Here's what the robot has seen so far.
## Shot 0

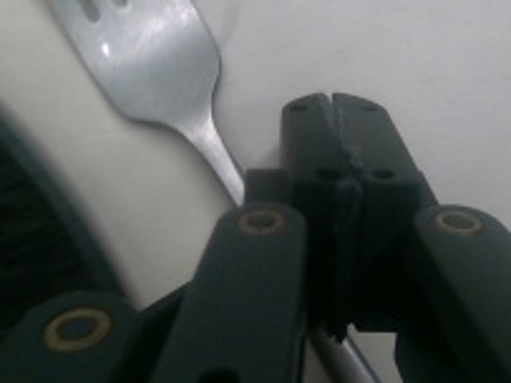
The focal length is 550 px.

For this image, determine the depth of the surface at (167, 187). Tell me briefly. About 4.2 inches.
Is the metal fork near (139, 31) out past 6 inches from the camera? No
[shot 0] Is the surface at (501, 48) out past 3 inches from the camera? Yes
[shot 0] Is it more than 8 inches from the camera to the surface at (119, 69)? No
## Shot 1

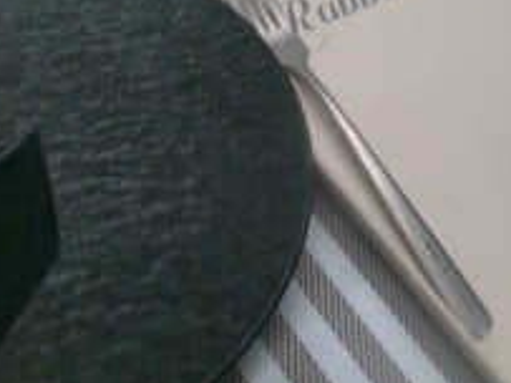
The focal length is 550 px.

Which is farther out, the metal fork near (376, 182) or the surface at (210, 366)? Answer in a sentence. The metal fork near (376, 182) is deeper.
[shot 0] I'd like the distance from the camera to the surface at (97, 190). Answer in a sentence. That's 4.2 inches.
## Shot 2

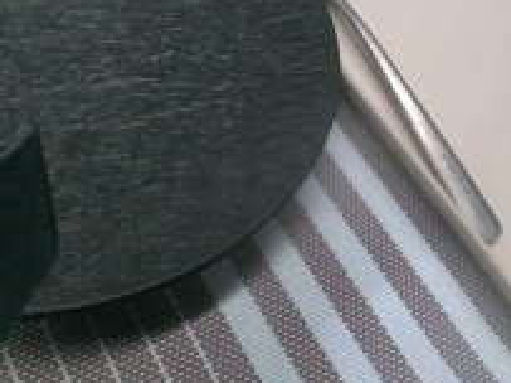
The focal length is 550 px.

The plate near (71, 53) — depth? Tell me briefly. Close to 8.2 inches.
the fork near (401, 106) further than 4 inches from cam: Yes
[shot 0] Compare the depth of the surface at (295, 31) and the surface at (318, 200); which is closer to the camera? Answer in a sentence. The surface at (318, 200) is closest.
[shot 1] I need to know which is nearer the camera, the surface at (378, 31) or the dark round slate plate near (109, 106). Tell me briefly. the dark round slate plate near (109, 106)
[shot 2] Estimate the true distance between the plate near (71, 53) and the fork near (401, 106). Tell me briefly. Roughly 5.2 inches.
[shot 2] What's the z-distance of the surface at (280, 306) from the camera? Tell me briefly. About 7.1 inches.
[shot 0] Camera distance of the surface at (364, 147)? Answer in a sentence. I'd say 3.5 inches.
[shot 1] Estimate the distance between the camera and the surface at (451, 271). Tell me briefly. 7.8 inches, roughly.
